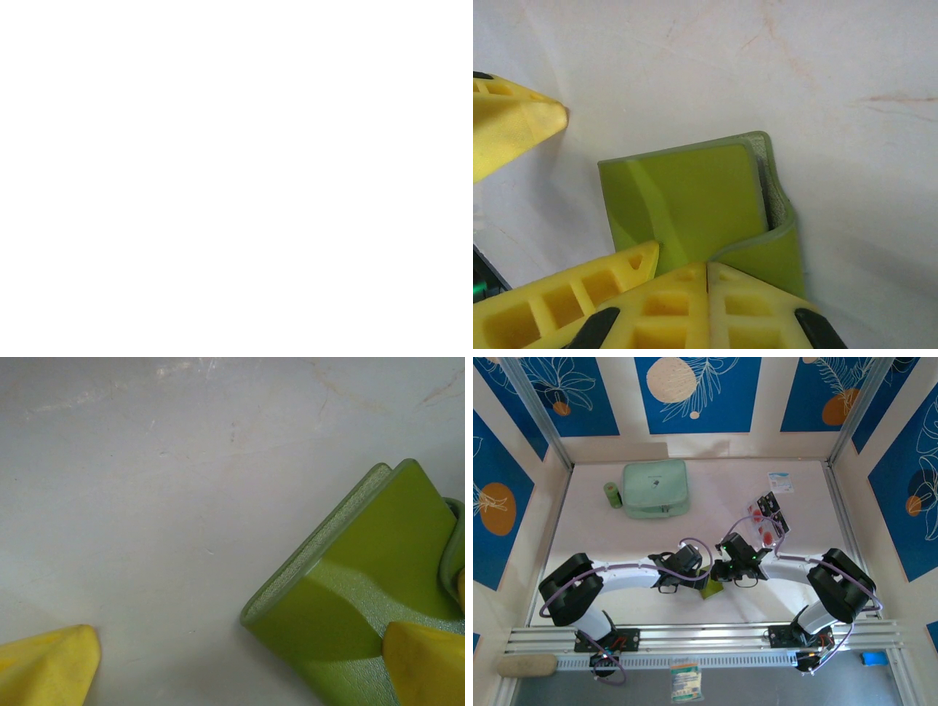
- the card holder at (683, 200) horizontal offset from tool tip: left by 0.8 cm
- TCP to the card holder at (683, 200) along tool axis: 1.6 cm
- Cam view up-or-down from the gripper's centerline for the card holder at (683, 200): up
